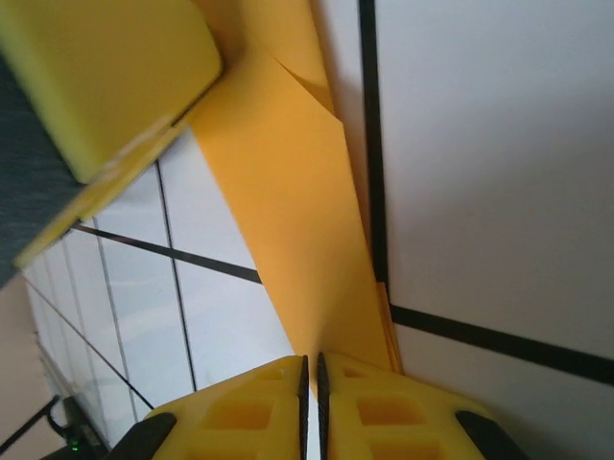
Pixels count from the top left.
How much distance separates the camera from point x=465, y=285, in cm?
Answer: 6.5 centimeters.
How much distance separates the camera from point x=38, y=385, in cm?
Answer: 60.2 centimeters.
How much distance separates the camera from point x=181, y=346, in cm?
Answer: 16.4 centimeters.
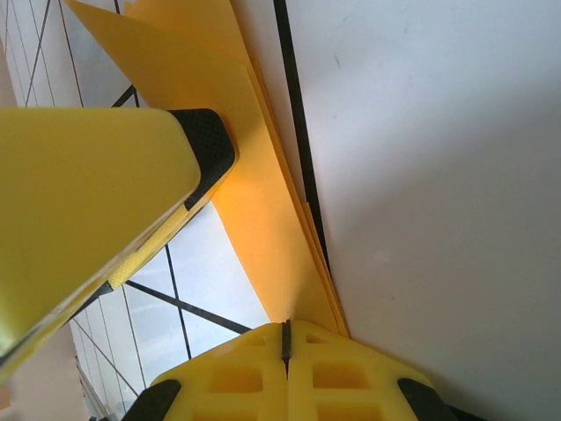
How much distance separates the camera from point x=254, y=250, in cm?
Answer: 10.1 centimeters.
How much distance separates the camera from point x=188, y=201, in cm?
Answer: 9.2 centimeters.
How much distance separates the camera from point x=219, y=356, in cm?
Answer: 7.1 centimeters.
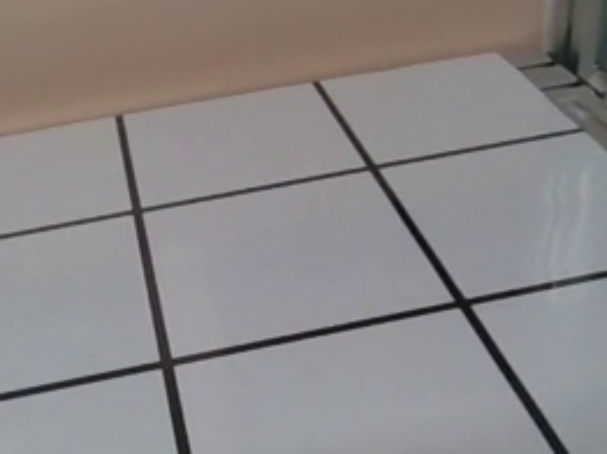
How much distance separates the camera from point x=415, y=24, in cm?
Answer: 50.4 centimeters.
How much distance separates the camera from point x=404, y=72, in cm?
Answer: 47.9 centimeters.
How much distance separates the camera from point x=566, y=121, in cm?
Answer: 42.2 centimeters.
